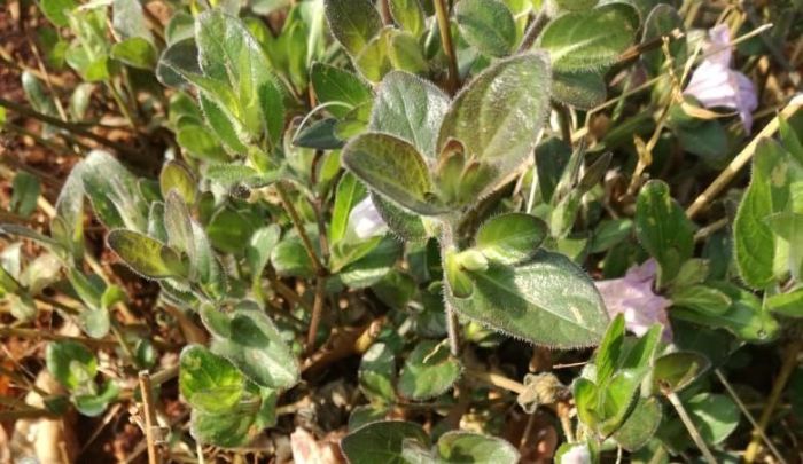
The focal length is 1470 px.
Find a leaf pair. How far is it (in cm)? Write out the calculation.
Location: (462, 120)
Endpoints: (357, 175), (547, 91)
Apparent size = sqrt((547 - 357)**2 + (175 - 91)**2) = 208 px
Physical size ~ 4.4 cm
Depth = focal length * physical size / apparent size = 1470 * 4.4 / 208 = 31.1 cm
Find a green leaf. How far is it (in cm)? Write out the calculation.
Location: (538, 303)
Endpoints: (447, 297), (607, 314)
Apparent size = sqrt((607 - 447)**2 + (314 - 297)**2) = 161 px
Physical size ~ 3.6 cm
Depth = focal length * physical size / apparent size = 1470 * 3.6 / 161 = 32.9 cm
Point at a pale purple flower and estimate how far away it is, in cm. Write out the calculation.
Location: (723, 79)
Endpoints: (708, 31), (748, 132)
Apparent size = sqrt((748 - 708)**2 + (132 - 31)**2) = 109 px
Physical size ~ 3.1 cm
Depth = focal length * physical size / apparent size = 1470 * 3.1 / 109 = 41.8 cm
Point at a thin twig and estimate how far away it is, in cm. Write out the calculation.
Location: (299, 229)
Endpoints: (278, 183), (324, 274)
Apparent size = sqrt((324 - 278)**2 + (274 - 183)**2) = 102 px
Physical size ~ 2.6 cm
Depth = focal length * physical size / apparent size = 1470 * 2.6 / 102 = 37.5 cm
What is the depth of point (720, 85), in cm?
42.1
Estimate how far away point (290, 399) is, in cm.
43.5
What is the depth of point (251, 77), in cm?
35.6
